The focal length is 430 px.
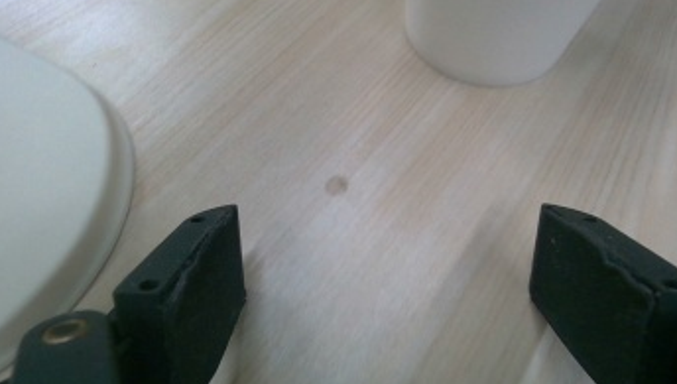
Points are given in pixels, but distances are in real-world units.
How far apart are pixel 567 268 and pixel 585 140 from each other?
0.213 ft

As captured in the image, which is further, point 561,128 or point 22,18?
point 22,18

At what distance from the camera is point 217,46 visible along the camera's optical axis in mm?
152

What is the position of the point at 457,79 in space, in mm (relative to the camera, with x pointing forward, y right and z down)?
(144, 40, -38)

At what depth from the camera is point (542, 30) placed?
4.82 inches

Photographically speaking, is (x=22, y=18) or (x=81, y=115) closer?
(x=81, y=115)

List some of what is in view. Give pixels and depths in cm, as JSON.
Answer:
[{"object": "cup", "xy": [502, 16], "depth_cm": 12.0}]

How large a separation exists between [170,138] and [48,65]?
0.148 feet

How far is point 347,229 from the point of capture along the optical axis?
116 millimetres

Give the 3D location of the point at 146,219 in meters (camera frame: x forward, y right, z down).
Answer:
(0.118, -0.053, 0.008)

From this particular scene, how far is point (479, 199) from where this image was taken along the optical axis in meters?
0.119

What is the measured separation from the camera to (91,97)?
0.131m

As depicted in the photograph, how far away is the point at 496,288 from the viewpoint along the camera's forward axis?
0.105 m

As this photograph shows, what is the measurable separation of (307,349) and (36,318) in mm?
65

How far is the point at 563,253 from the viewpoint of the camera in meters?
0.080

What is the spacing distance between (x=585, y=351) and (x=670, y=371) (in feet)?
0.045

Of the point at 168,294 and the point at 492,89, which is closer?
the point at 168,294

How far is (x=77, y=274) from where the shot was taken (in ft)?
0.353
